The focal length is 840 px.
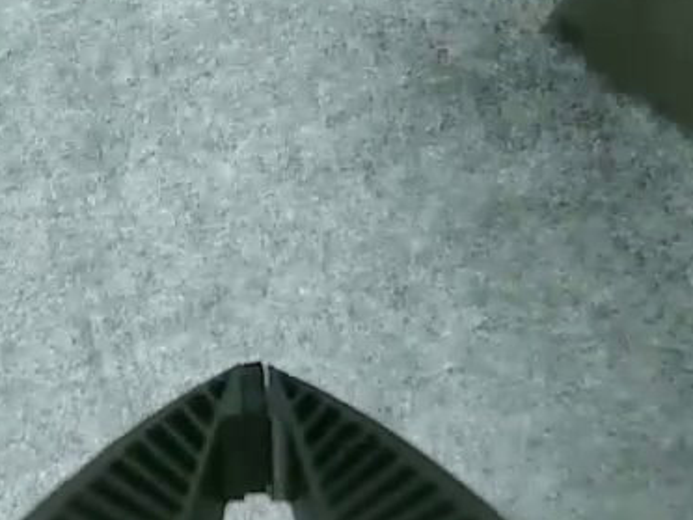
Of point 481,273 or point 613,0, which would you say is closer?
point 613,0

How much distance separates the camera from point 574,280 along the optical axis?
257mm

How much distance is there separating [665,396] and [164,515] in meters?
0.195

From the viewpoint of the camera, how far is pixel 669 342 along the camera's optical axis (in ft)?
0.836

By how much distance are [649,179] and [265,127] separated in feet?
0.386

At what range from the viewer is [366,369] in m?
0.263

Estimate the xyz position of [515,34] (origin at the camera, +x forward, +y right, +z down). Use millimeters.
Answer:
(258, 51, -69)

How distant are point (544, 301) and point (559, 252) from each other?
0.015 meters

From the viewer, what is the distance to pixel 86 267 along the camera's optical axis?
10.64 inches

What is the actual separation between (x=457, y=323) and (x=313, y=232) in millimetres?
53

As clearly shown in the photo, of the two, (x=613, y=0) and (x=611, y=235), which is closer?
(x=613, y=0)

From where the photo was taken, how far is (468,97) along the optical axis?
259 millimetres

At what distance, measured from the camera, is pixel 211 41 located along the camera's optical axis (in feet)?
0.876

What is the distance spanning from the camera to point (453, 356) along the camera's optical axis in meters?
0.261

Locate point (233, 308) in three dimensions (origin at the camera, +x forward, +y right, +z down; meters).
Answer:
(0.266, -0.036, 0.015)

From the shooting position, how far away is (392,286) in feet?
0.859

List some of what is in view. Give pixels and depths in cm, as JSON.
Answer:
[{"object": "grey felt-covered table", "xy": [60, 75], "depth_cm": 27.1}]
